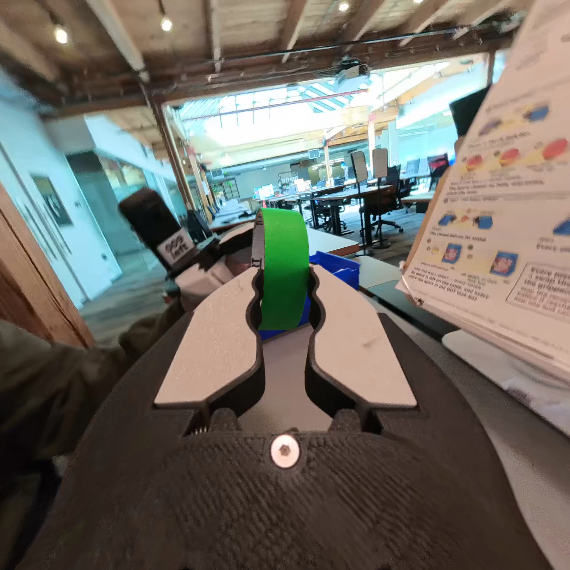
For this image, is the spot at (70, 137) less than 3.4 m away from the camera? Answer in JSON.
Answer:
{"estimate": false}
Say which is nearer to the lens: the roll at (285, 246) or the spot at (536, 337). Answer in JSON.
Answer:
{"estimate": "roll at (285, 246)"}
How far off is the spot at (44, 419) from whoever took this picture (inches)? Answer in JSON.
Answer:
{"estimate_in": 13}
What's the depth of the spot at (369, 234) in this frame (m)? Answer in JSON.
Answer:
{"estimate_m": 3.49}
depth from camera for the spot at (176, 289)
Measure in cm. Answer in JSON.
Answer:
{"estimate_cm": 21}
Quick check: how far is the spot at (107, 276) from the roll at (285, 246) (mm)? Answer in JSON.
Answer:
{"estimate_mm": 5771}
